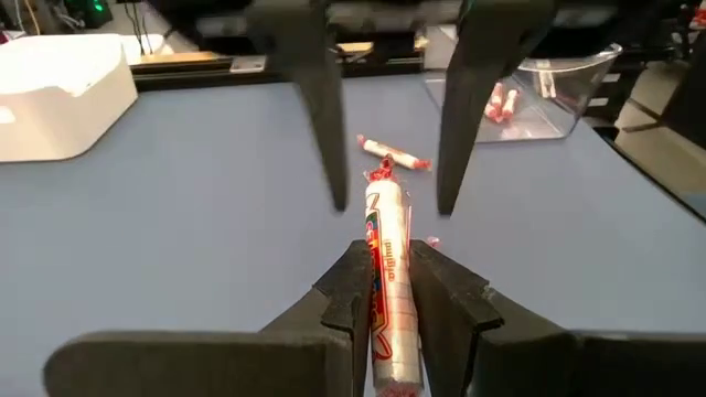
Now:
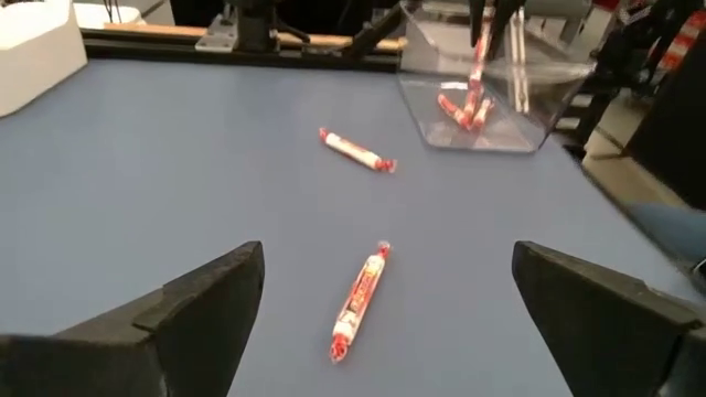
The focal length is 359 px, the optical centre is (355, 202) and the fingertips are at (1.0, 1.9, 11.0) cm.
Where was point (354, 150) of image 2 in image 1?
[392, 153]
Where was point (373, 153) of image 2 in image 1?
[410, 155]
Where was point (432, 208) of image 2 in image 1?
[473, 201]
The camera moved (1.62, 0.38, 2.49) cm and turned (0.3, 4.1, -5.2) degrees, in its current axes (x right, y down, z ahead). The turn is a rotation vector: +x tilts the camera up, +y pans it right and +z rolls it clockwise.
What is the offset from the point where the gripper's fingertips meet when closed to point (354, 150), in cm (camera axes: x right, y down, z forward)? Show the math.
Same point in image 1: (392, 153)
Lens distortion: small
Corrected for the turn = (392, 153) rotated by (-0.3, -4.1, 5.2) degrees = (370, 158)
Shift in x = 370 - 354 = 16 px
Pixels from centre = 370 - 355 = 15 px
Depth = (focal length * move right - pixels from centre * move ahead) / shift = (359 * 1.62 - 15 * 2.49) / 16 = (581.58 - 37.35) / 16 = 544.23 / 16 = 34.0 cm
Right of the camera = (x - centre x) * depth / focal length = (354 - 355) * 34.0 / 359 = -0.1 cm
Down from the camera = (y - centre y) * depth / focal length = (150 - 202) * 34.0 / 359 = -4.9 cm
From the fingertips = (right, down, depth) - fingertips = (-0.1, -4.9, 34.0) - (1.0, 1.9, 11.0) = (-1.1, -6.8, 23.0) cm
Would the fingertips close on that exact spot? no
